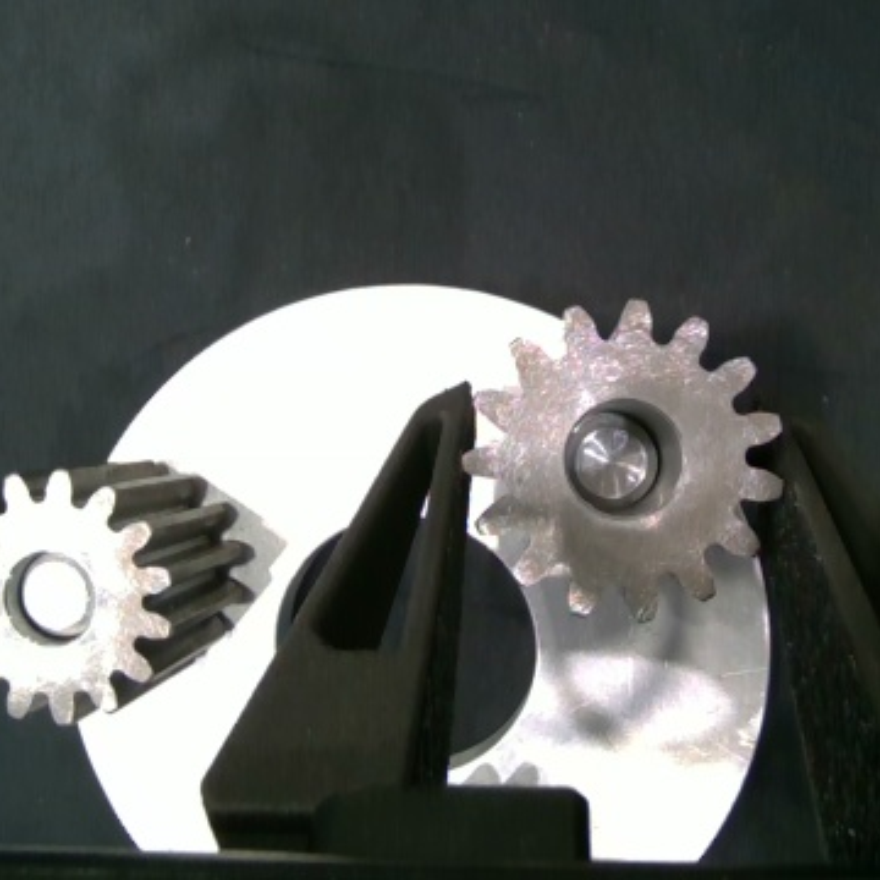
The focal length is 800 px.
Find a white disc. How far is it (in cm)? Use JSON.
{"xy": [323, 367], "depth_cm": 14.9}
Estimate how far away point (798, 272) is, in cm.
15.3
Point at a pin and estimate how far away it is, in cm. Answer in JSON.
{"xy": [612, 458], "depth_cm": 11.2}
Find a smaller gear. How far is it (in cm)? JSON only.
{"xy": [50, 595], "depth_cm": 12.8}
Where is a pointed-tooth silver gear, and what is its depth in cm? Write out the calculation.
Location: (622, 529)
Opposite edges: (516, 371), (733, 553)
Size in the image = √((733 − 516)² + (553 − 371)²) = 283 px
Real size ≈ 3.7 cm
Distance from the camera = focal length × real size / size in the image = 800 × 3.7 / 283 = 10.5 cm
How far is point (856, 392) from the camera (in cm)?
15.3
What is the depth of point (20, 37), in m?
0.161
